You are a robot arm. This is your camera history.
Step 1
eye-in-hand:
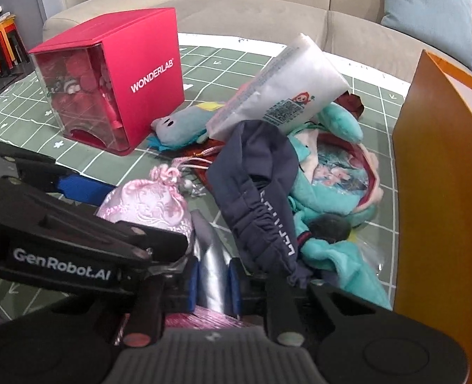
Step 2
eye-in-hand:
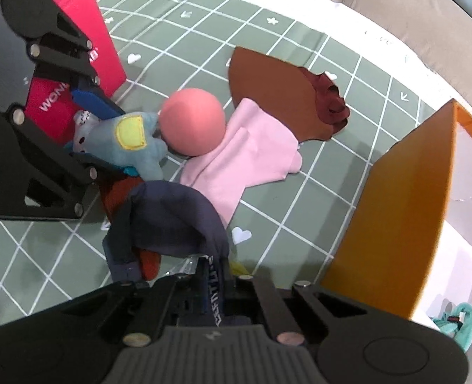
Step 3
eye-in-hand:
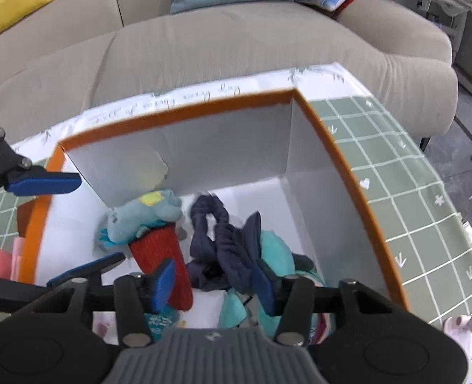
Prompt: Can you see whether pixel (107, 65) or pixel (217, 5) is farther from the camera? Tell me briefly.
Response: I'd go with pixel (217, 5).

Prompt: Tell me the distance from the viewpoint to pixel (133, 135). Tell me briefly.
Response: Maybe 20.5 centimeters.

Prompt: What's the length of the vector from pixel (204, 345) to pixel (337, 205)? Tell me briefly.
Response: About 14.2 centimeters apart.

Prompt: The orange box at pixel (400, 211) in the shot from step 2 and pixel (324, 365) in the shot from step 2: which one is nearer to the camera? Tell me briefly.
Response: Pixel (324, 365) in the shot from step 2, by the look of it.

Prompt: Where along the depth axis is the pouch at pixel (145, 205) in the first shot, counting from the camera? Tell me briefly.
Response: Somewhere near 15.6 centimeters.

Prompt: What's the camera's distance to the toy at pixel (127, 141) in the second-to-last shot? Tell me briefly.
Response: It's 17.2 centimeters away.

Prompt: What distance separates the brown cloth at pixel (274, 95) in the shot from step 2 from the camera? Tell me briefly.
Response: 23.5 centimeters.

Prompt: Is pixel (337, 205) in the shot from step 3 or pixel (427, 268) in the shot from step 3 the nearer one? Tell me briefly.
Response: Pixel (337, 205) in the shot from step 3 is closer to the camera.

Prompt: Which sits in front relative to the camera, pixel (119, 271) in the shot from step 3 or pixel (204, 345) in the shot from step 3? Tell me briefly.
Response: The closer one is pixel (204, 345) in the shot from step 3.

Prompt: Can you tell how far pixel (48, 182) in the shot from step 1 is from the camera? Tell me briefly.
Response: Depth: 13.4 centimeters.

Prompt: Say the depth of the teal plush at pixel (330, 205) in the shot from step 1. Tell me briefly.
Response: 16.7 centimeters, roughly.

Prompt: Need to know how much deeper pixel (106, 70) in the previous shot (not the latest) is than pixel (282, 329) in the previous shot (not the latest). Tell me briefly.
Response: It's 14.2 centimeters farther away.

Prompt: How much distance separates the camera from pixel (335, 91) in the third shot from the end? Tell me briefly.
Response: The depth is 18.1 centimeters.

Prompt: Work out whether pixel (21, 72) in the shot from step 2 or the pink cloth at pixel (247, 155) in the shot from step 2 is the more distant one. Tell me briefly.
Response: The pink cloth at pixel (247, 155) in the shot from step 2 lies farther out.

